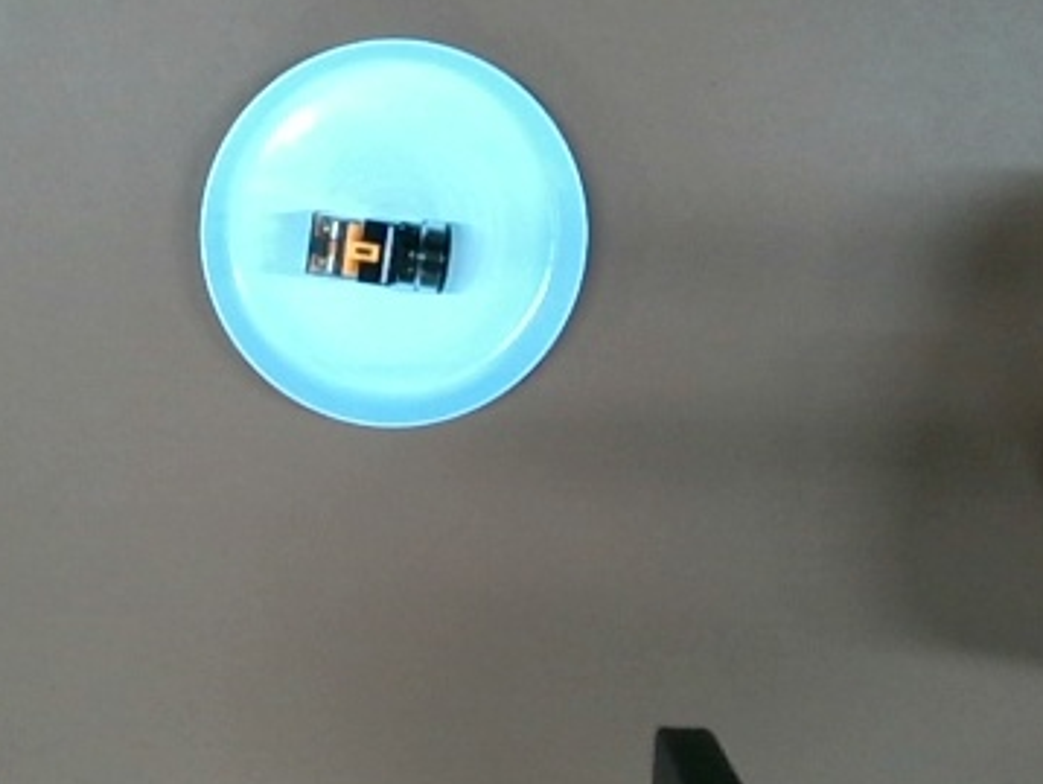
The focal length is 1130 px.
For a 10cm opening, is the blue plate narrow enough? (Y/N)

N

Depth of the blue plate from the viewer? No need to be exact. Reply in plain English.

Depth: 55cm.

